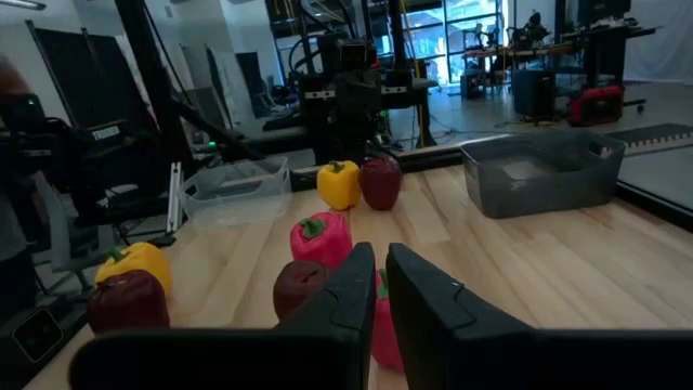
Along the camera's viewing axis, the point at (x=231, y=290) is 44.3 centimetres out.
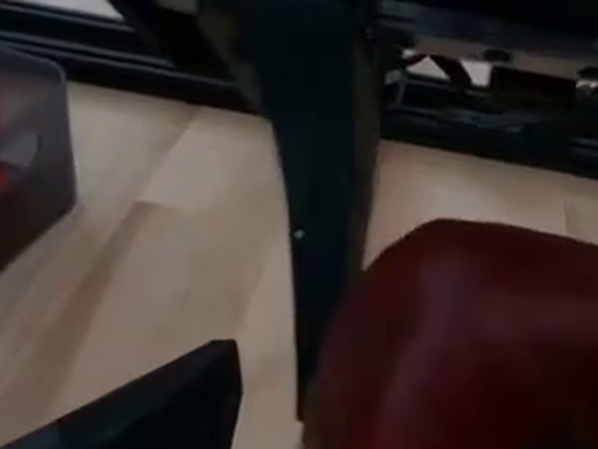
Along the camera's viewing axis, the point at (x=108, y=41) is 56.7 centimetres out.
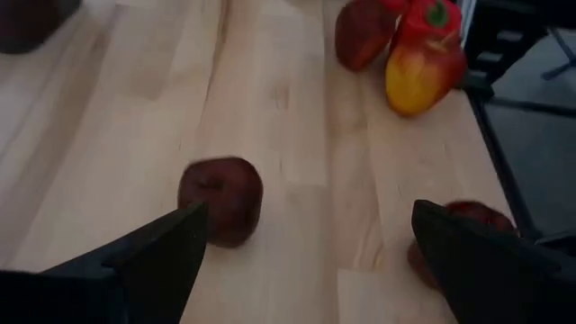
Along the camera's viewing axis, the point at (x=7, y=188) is 24.2 centimetres out.
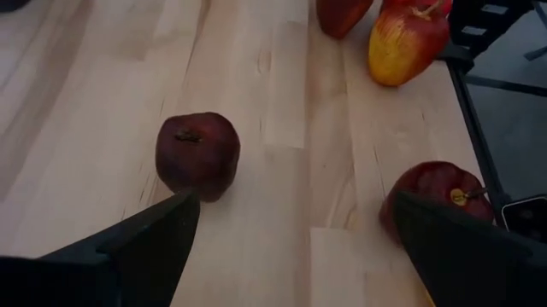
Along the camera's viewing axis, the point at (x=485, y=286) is 6.7 centimetres out.
